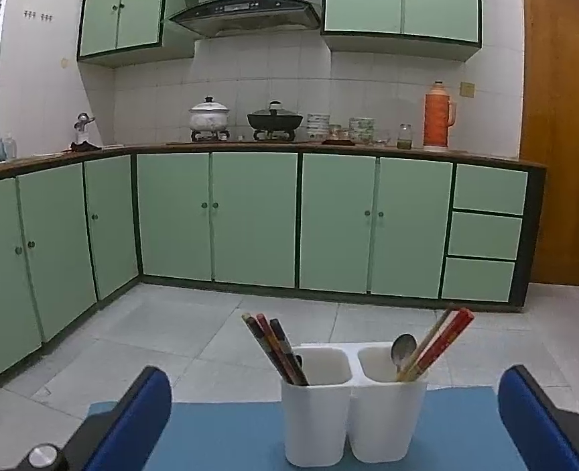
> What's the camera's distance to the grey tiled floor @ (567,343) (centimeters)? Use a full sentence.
The estimated depth of the grey tiled floor @ (567,343) from the camera is 155 cm.
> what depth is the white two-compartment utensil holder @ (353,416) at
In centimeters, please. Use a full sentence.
By my estimate, the white two-compartment utensil holder @ (353,416) is 39 cm from the camera.
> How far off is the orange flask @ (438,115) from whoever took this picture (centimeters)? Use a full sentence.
From the viewpoint of this photo, the orange flask @ (438,115) is 180 cm away.
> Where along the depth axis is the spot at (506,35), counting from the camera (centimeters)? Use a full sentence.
Seen from the camera, the spot at (506,35) lies at a depth of 203 cm.
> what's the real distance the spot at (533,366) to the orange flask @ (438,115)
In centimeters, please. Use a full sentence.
Between the spot at (533,366) and the orange flask @ (438,115), the distance is 121 cm.
